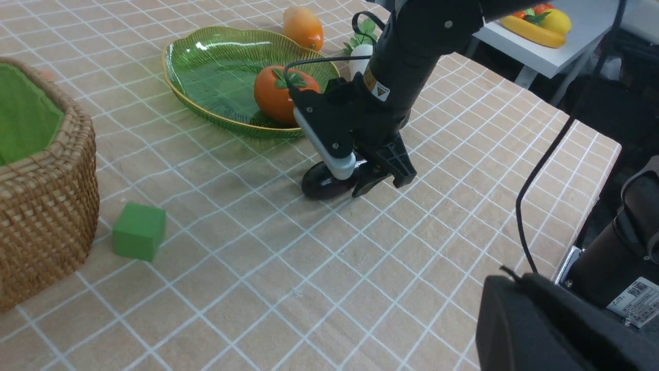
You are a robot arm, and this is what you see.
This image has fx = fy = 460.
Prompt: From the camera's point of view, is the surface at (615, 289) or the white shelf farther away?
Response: The white shelf.

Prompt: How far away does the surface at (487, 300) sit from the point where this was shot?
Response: 11.0 centimeters.

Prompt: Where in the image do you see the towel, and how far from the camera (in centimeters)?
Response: I'd need a view that shows the towel, and this one doesn't.

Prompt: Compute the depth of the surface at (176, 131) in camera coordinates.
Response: 55.9 centimeters.

